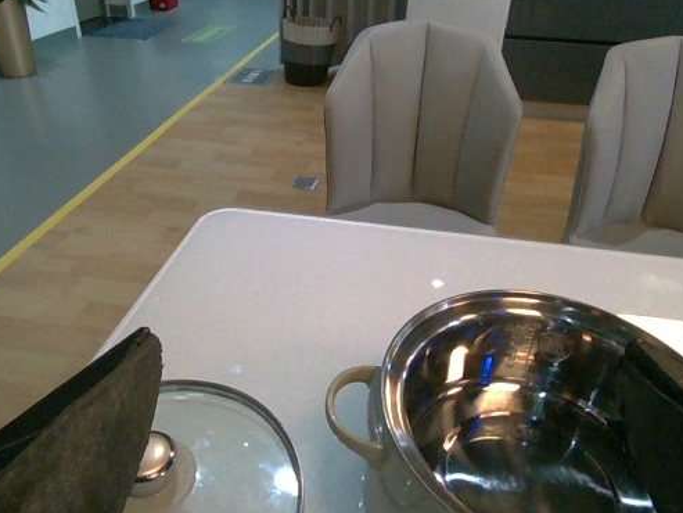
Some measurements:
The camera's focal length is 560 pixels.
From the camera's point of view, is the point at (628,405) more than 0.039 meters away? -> Yep.
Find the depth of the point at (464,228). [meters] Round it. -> 1.43 meters or so.
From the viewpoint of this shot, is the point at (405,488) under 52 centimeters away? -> Yep.
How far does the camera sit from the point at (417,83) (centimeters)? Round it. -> It's 141 centimeters away.
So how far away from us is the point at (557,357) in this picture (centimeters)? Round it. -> Estimated at 46 centimeters.
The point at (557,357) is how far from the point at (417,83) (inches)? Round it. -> They're about 43 inches apart.
